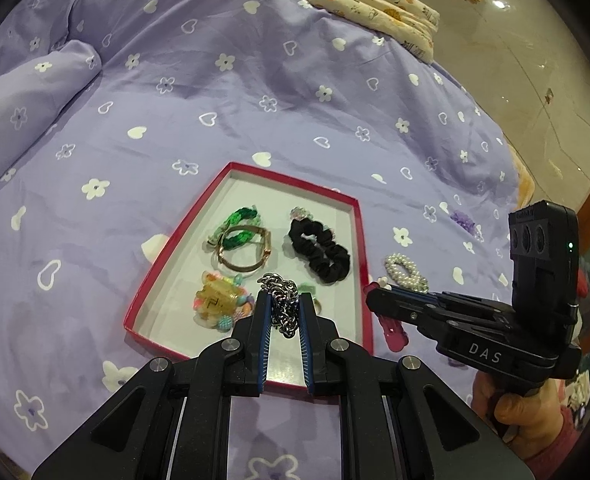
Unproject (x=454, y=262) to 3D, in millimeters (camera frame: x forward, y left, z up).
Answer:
(393, -319, -44)

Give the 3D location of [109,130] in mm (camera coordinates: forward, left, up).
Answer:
(300, 338, 203)

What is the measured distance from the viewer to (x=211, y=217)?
28.4 centimetres

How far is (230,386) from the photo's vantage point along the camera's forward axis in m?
0.06

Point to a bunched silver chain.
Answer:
[282,307]

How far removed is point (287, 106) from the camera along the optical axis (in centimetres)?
47.2

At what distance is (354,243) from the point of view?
1.044 ft

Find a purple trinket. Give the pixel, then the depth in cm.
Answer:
(461,219), 49.1 cm

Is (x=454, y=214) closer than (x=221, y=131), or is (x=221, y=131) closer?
(x=221, y=131)

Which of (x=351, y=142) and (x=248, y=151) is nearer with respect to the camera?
(x=248, y=151)

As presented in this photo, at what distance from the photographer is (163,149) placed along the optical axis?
323mm

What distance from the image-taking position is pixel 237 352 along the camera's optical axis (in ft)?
0.24

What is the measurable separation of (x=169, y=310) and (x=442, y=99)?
32.38 inches

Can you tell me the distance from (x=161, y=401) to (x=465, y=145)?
0.86 metres

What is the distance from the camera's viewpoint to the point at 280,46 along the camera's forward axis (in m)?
0.39

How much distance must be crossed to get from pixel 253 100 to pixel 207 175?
235 millimetres

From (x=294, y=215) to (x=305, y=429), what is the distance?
0.856 ft

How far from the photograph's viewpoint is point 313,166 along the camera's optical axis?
1.397ft

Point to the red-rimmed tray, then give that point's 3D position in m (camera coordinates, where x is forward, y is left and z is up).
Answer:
[359,233], at (0.316, -0.088, 0.009)

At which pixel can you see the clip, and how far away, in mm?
(392, 330), 165 mm

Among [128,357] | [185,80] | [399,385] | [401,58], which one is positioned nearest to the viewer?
[399,385]
